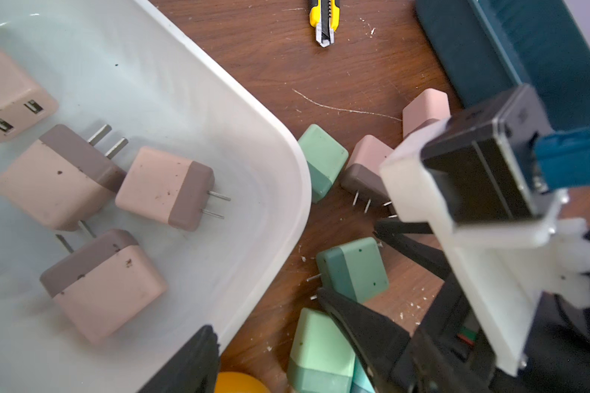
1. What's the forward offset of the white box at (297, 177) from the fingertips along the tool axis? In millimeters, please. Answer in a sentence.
For the fingertips to be even with the white box at (297, 177), the arm must advance 77 mm.
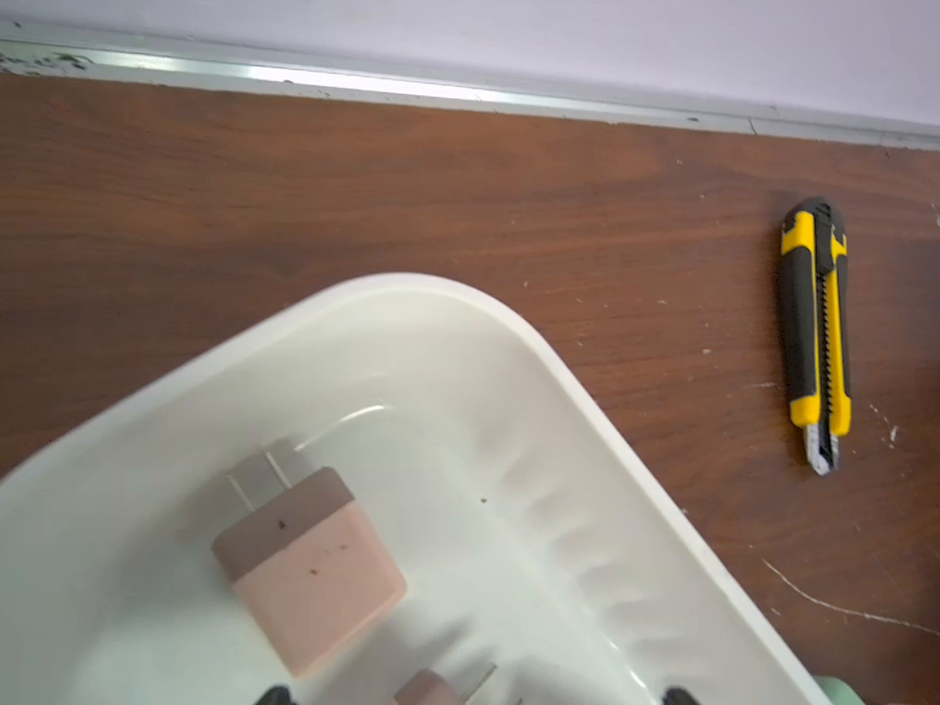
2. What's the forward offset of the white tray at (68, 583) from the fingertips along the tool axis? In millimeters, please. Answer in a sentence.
For the fingertips to be even with the white tray at (68, 583), the arm must advance 35 mm.
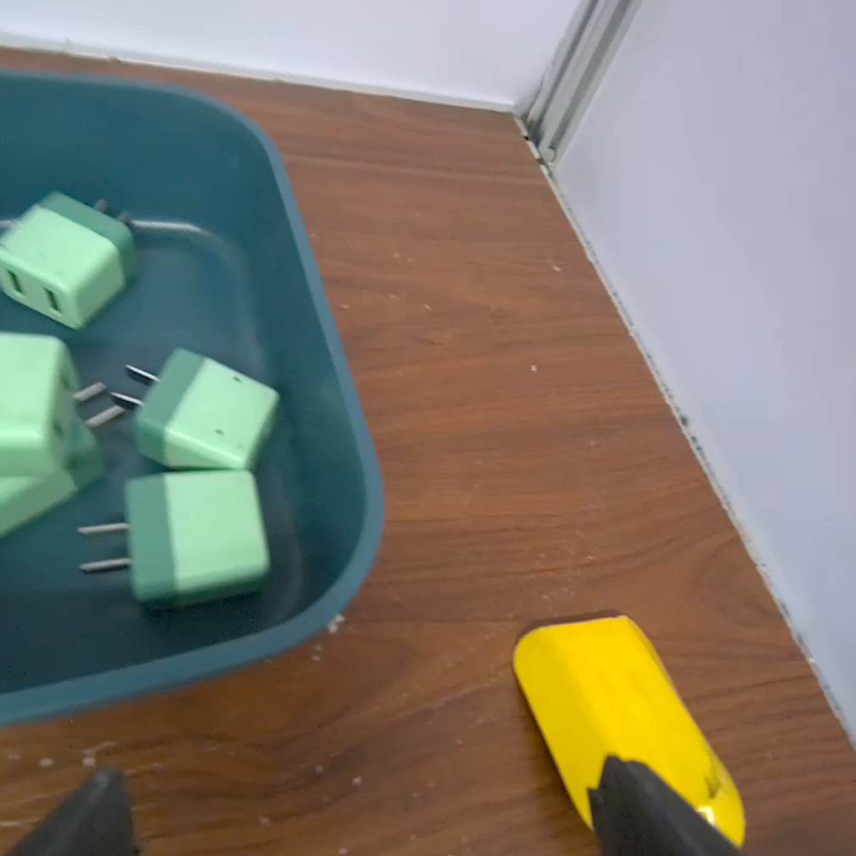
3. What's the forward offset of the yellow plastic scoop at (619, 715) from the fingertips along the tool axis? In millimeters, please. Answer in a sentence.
For the fingertips to be even with the yellow plastic scoop at (619, 715), the arm must advance 102 mm.
